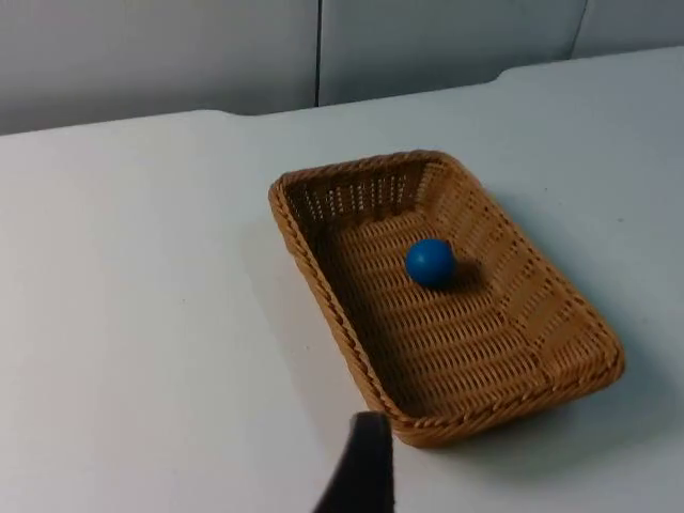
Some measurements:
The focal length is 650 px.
**Question:** Give the depth of the counter seen at (140, 300) relative to the camera. I need it in centimetres.
**Answer:** approx. 57.1 cm

**Question:** Tell me the distance from the viewpoint to the ball seen at (430, 262). I need it in centimetres.
**Answer:** approx. 56.4 cm

**Question:** Estimate the camera's range to the basket seen at (449, 294). I need it in centimetres.
**Answer:** approx. 58.5 cm

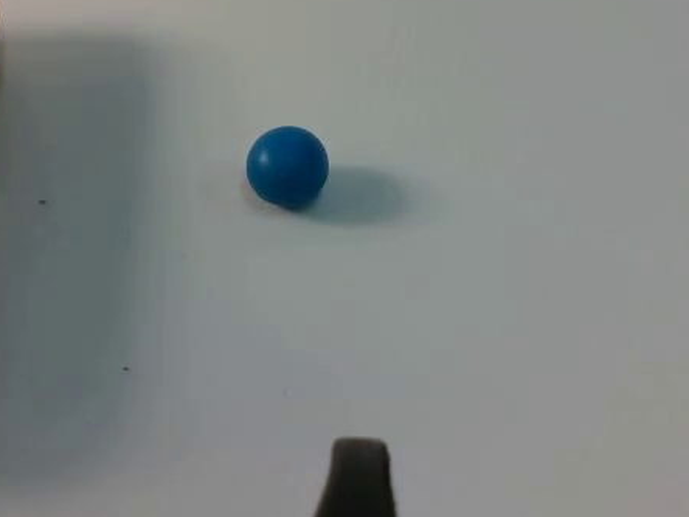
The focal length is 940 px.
**Question:** Give the depth of the ball seen at (289, 166) relative to the camera. I need it in centimetres.
**Answer:** approx. 48.9 cm

**Question:** Tell me the distance from the viewpoint to point (477, 207). I need it in centimetres.
**Answer:** approx. 52.5 cm

**Question:** Estimate the camera's range to point (48, 435). I need it in centimetres.
**Answer:** approx. 42.2 cm

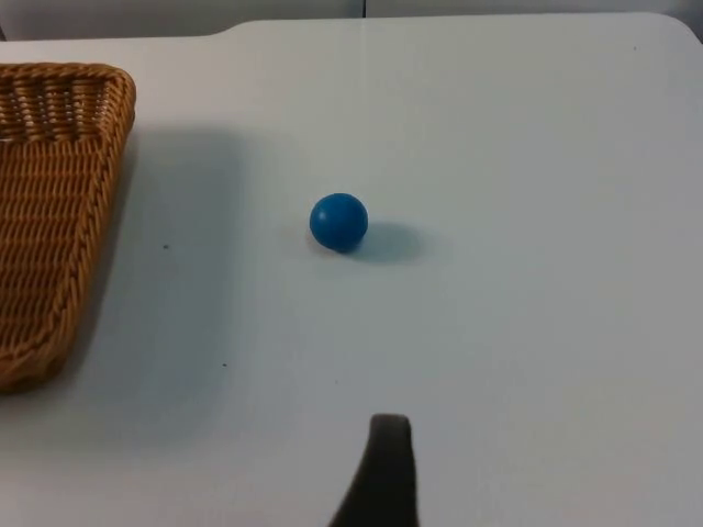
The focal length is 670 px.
**Question:** Give the depth of point (430, 37) relative to the camera. I need it in centimetres.
**Answer:** approx. 72.1 cm

**Question:** Tell me the distance from the viewpoint to point (288, 170). I need it in centimetres.
**Answer:** approx. 57.9 cm

**Question:** Estimate the camera's range to the ball seen at (338, 221). I need it in centimetres.
**Answer:** approx. 49.0 cm

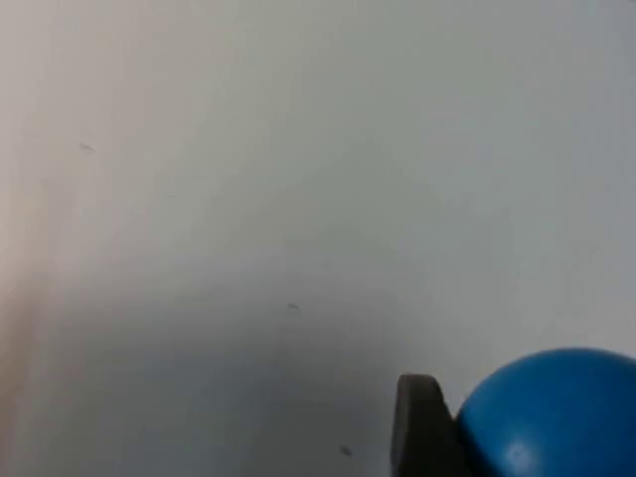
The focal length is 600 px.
**Question:** Give the depth of point (278, 86) relative to the camera. I need it in centimetres.
**Answer:** approx. 39.5 cm

**Question:** Tell me the distance from the viewpoint to the blue ball seen at (556, 407). I need it in centimetres.
**Answer:** approx. 9.1 cm

**Question:** Estimate the camera's range to point (328, 376). I need it in centimetres.
**Answer:** approx. 35.3 cm

